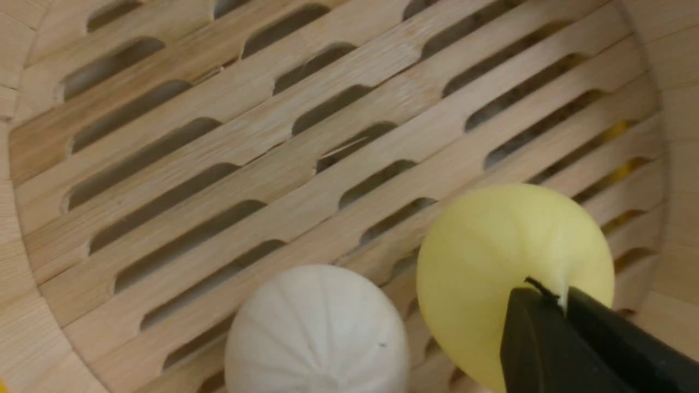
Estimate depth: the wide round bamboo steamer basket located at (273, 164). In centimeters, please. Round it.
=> 16 centimeters.
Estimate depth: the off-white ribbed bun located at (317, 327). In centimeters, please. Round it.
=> 12 centimeters.
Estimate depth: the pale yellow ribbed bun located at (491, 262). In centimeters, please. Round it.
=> 12 centimeters.
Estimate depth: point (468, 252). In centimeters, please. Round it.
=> 13 centimeters.
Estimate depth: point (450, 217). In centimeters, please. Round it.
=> 14 centimeters.
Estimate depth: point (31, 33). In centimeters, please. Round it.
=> 14 centimeters.
